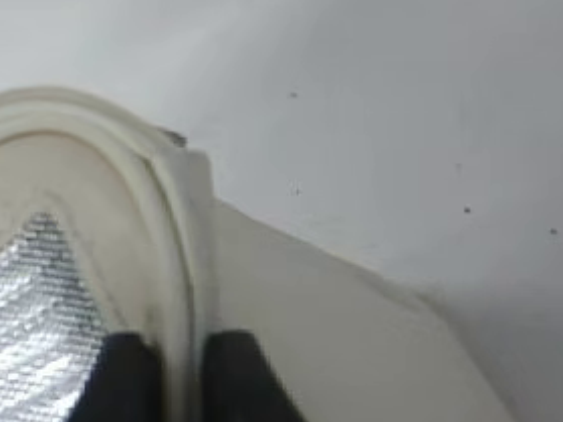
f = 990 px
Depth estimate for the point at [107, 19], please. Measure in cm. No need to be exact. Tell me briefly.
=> Roughly 29 centimeters.
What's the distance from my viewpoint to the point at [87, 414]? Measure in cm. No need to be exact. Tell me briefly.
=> Estimated at 9 centimeters.
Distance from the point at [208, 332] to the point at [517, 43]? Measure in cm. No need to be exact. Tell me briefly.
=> Around 15 centimeters.
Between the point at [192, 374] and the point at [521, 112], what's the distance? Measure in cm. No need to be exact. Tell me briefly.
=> Close to 15 centimeters.
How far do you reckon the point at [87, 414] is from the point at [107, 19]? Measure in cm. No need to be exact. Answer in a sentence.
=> It comes to 22 centimeters.
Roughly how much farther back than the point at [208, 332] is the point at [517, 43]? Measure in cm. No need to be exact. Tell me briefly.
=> 12 centimeters farther.
